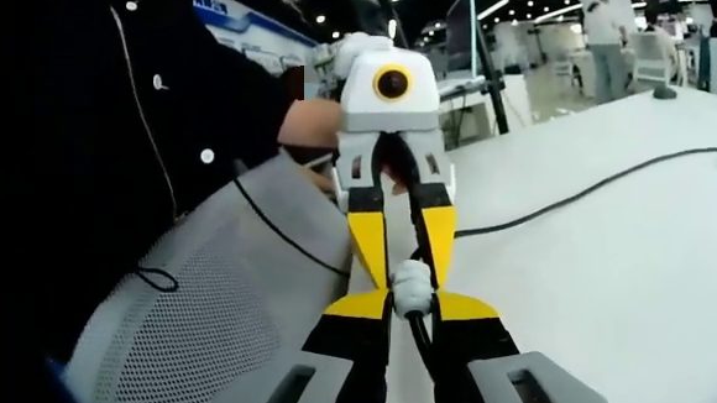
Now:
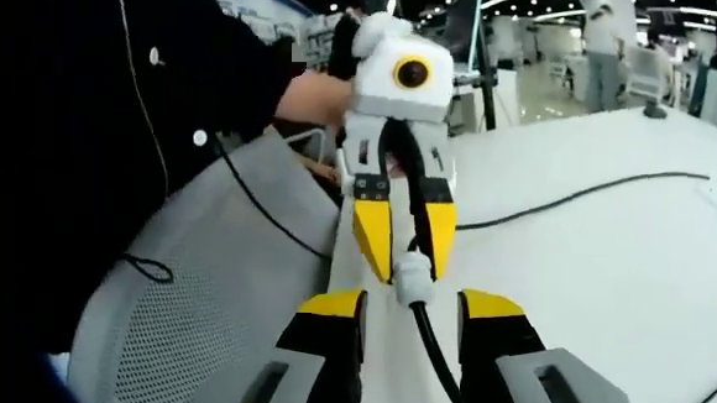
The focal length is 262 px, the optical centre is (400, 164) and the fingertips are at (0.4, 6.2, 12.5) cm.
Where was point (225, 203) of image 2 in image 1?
[238, 223]
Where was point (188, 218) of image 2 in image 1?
[200, 236]
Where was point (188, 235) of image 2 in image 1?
[200, 253]
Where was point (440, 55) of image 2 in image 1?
[417, 60]
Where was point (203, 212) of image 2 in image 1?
[215, 231]
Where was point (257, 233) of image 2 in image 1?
[273, 252]
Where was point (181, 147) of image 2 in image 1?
[189, 172]
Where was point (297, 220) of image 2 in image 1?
[312, 239]
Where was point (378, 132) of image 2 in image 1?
[371, 147]
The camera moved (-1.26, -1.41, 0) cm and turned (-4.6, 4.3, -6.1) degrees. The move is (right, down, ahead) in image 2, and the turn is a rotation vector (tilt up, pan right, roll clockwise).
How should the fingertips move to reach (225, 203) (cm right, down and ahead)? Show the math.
Same point in image 1: (238, 223)
Lens distortion: too large to triangulate
Depth by eye ≈ 22.6 cm
Right of the camera ≈ -18.1 cm
Down from the camera ≈ 4.0 cm
Offset = (right, down, depth) - fingertips = (-18.1, 4.0, 22.6) - (0.4, 6.2, 12.5) = (-18.5, -2.2, 10.1) cm
Would closing now pinch that exact spot? no
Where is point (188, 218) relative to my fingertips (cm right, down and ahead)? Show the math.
Same point in image 1: (200, 236)
Lens distortion: too large to triangulate
Depth by eye ≈ 17.6 cm
Right of the camera ≈ -19.2 cm
Down from the camera ≈ 4.8 cm
Offset = (right, down, depth) - fingertips = (-19.2, 4.8, 17.6) - (0.4, 6.2, 12.5) = (-19.6, -1.4, 5.1) cm
Would closing now pinch that exact spot? no
